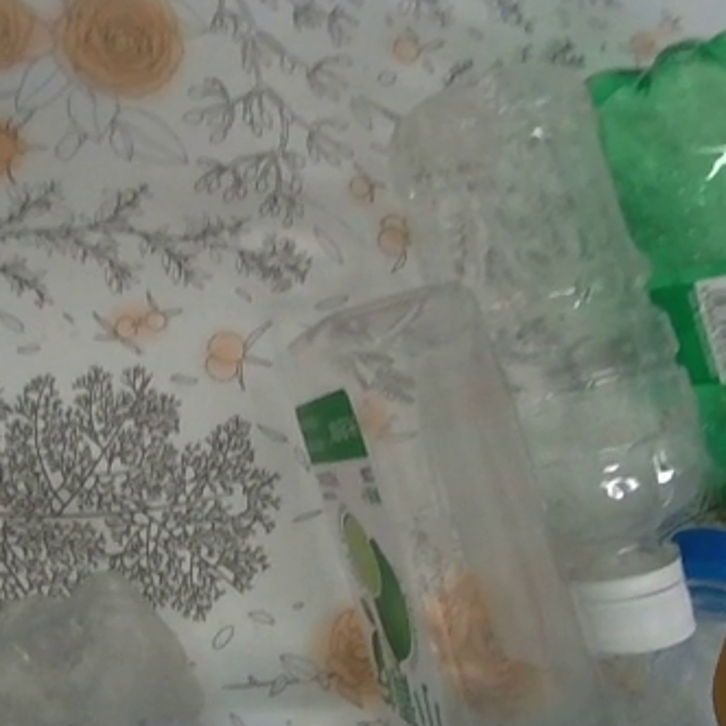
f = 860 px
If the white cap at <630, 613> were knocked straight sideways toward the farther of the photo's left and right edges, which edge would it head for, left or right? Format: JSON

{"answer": "left"}

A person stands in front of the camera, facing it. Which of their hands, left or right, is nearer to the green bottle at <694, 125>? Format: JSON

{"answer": "left"}

